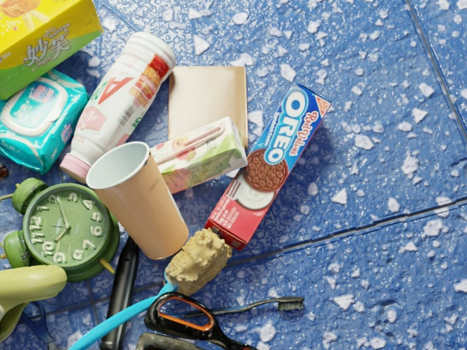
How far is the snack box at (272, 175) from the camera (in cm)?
81.9
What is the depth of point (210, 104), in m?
0.85
